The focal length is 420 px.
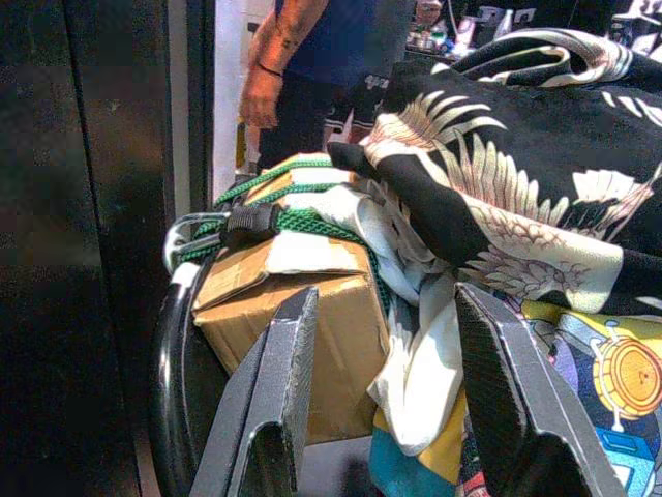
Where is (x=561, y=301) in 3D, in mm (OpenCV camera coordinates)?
(106, 26, 198)

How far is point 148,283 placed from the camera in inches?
12.75

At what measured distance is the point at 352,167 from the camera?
10.69 inches

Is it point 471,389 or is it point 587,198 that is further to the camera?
point 587,198

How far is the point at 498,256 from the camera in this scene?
202 mm

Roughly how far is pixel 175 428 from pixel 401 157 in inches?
7.54

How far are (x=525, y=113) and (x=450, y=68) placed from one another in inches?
2.11

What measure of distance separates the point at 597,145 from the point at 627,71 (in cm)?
6.2

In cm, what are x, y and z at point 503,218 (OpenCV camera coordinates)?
(7.6, -1.3, 19.3)

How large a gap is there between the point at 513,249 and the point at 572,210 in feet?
0.103

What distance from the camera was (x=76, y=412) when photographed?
0.247m

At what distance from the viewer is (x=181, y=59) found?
793 mm

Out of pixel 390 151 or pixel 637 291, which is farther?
pixel 390 151

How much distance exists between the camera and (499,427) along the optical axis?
3.03 inches

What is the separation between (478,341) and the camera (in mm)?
91

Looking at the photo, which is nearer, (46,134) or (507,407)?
(507,407)

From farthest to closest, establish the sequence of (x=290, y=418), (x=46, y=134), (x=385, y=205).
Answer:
(x=385, y=205), (x=46, y=134), (x=290, y=418)

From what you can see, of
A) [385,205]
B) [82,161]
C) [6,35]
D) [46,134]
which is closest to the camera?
[6,35]

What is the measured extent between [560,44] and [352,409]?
0.259 m

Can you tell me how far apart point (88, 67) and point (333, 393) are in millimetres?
241

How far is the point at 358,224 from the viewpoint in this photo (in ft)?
0.854

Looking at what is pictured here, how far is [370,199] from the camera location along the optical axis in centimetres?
27.3

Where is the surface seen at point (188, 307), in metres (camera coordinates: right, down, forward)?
(-0.090, 0.037, 0.254)
